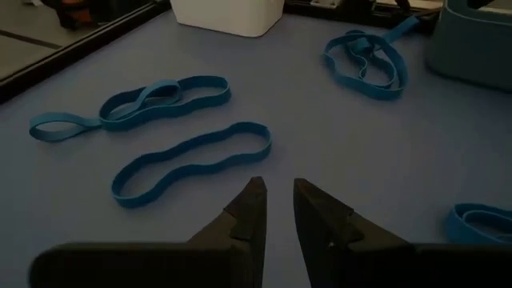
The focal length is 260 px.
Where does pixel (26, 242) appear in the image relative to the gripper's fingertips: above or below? below
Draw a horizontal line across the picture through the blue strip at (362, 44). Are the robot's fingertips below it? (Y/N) Y
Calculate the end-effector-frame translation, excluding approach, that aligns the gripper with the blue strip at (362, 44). right: 138 millimeters / up: 67 millimeters
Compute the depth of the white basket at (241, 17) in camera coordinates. 420 millimeters
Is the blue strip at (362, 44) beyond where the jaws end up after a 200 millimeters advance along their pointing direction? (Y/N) Y
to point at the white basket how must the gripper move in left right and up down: left: 39 millimeters / up: 110 millimeters
